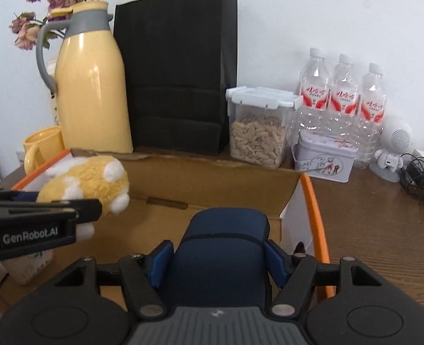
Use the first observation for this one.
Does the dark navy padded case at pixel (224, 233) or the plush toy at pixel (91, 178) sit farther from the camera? plush toy
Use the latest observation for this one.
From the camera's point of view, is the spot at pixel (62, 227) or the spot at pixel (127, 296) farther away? spot at pixel (62, 227)
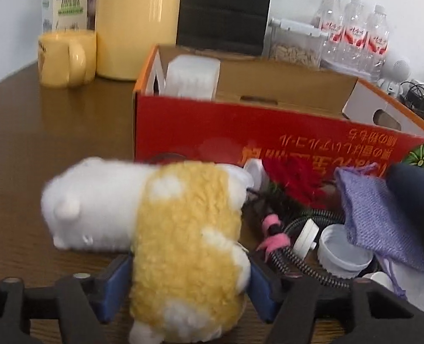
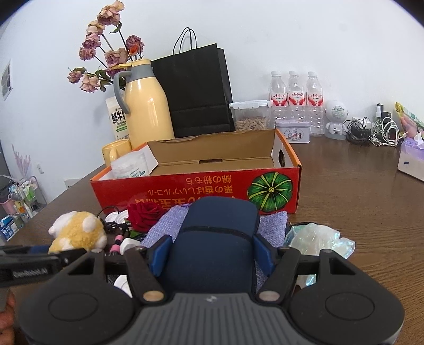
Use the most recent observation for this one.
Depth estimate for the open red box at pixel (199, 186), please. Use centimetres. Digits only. 25.5
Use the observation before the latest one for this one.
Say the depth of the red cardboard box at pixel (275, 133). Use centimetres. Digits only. 25.2
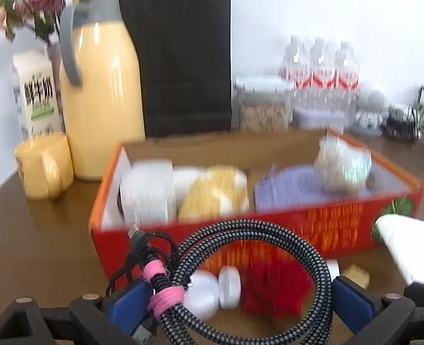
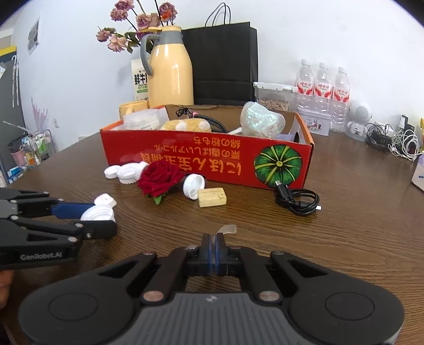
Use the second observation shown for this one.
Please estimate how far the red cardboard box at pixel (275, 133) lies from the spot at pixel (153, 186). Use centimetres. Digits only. 13.2
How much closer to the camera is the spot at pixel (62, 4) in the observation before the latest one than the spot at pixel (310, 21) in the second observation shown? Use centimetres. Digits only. 20.8
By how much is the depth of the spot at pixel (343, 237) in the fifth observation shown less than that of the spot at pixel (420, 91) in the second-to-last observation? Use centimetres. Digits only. 53.1
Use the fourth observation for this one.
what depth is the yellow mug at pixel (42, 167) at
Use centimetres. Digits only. 41.5
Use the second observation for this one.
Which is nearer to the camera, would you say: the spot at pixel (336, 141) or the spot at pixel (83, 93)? spot at pixel (336, 141)
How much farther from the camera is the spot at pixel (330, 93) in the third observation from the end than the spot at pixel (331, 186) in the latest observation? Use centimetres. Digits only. 27.4
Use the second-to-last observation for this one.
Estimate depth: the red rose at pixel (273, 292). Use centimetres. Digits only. 21.7
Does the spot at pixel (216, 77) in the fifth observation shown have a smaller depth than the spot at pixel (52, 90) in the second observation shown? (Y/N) N
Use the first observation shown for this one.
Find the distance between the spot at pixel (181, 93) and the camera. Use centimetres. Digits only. 39.8
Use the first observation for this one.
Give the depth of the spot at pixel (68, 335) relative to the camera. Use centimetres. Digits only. 3.6
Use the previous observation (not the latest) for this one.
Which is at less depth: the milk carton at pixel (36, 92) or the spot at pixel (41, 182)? spot at pixel (41, 182)
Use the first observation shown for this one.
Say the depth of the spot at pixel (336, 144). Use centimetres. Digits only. 34.4
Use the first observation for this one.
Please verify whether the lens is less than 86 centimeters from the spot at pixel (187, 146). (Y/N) Y
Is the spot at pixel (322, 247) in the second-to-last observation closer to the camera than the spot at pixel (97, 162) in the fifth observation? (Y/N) Y
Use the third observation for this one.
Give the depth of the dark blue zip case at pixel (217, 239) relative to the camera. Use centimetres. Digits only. 12.4
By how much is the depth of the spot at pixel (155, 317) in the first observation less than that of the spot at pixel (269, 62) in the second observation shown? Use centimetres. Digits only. 39.3
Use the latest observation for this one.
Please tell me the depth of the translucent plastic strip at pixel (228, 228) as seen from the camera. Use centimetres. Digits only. 19.6
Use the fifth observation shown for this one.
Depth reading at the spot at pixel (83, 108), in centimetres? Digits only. 100.0
